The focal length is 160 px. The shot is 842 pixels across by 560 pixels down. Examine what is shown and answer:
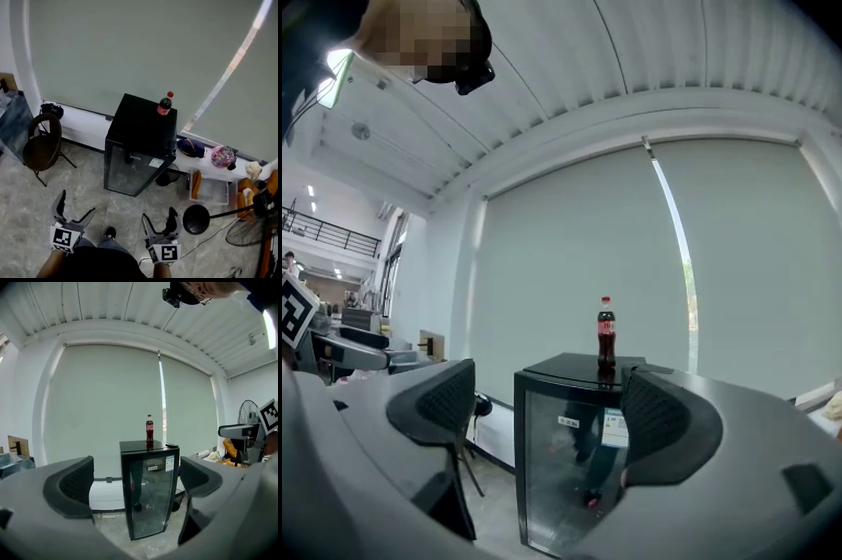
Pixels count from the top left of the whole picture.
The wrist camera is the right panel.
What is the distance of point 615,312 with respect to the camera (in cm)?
93.8

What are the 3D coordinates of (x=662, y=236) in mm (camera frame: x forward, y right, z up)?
(906, 608, 258)

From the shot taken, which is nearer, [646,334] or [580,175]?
[646,334]

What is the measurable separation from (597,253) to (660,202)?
533 millimetres

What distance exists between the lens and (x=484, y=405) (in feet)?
3.351

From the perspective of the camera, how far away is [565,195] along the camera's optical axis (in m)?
1.245

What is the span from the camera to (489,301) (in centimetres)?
134.3

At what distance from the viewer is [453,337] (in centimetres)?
121.5

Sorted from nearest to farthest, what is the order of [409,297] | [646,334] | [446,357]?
[646,334] < [446,357] < [409,297]

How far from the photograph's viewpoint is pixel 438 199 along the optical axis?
5.832ft

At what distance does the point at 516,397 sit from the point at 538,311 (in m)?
0.733

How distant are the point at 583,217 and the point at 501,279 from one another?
81.8cm

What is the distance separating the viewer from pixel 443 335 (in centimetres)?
123.2

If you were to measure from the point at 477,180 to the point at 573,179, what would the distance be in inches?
43.33

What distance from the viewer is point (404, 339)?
1.643m

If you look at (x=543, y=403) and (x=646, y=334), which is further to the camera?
(x=646, y=334)

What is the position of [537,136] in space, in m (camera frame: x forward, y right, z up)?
(1.182, -0.191, 1.274)

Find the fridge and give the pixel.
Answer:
(573, 459)
